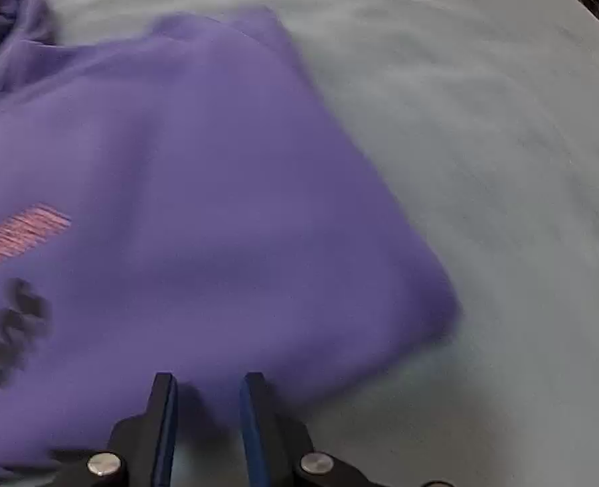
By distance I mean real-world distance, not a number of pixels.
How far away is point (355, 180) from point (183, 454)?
127 mm

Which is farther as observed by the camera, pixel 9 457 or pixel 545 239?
pixel 545 239

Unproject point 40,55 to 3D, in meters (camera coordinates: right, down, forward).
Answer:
(-0.213, -0.172, 0.277)

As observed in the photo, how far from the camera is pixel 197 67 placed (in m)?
0.229

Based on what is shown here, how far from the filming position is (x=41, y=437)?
115 mm

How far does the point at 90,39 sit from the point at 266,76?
19.5cm

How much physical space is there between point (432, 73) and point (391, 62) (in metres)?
0.027

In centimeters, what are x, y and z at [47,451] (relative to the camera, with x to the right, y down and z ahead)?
(-8.9, 7.6, 11.4)

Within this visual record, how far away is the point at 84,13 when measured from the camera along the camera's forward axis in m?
0.325

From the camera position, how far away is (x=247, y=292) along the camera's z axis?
5.80 inches

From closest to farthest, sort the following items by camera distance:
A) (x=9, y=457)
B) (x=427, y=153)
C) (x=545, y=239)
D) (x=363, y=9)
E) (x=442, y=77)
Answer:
(x=9, y=457) < (x=545, y=239) < (x=427, y=153) < (x=442, y=77) < (x=363, y=9)

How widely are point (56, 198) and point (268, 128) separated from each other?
0.356 ft

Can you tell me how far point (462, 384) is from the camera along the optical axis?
136 millimetres

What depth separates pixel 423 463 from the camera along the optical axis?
4.85 inches

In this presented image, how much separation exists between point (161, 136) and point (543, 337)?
0.199m

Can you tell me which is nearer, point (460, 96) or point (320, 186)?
point (320, 186)

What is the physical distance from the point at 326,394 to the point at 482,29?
0.892ft

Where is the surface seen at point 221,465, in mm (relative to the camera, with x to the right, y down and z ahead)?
(-24, 77, 127)

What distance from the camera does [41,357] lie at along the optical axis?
5.24 inches

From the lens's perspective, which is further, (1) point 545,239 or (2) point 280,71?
(2) point 280,71

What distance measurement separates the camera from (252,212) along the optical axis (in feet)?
0.541

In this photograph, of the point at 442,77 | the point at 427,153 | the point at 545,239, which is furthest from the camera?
the point at 442,77

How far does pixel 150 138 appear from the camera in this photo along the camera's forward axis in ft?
0.642
